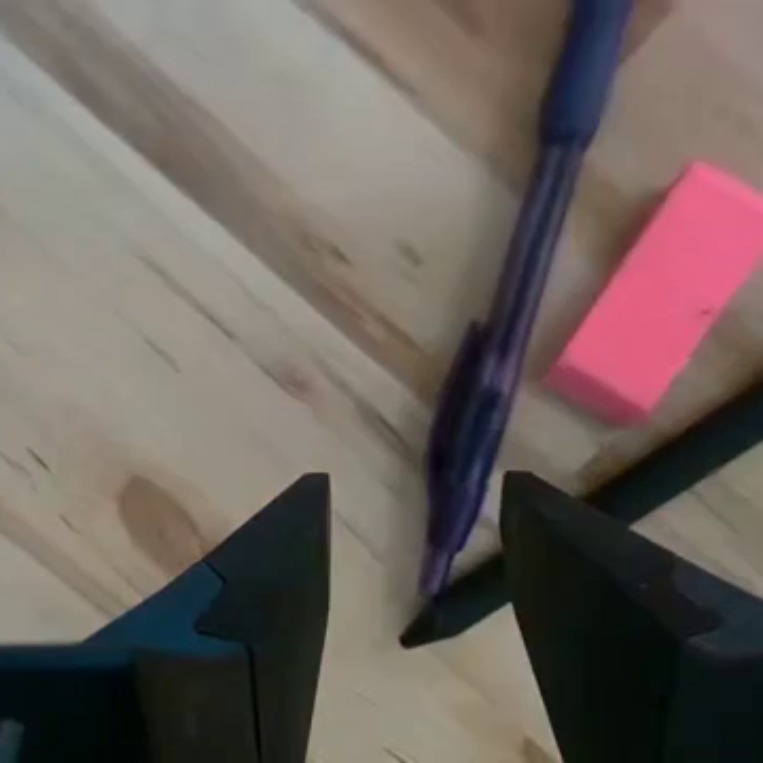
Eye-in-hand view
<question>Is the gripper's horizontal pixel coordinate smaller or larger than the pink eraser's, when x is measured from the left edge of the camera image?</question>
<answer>Smaller</answer>
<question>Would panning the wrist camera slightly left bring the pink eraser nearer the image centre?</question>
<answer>No</answer>
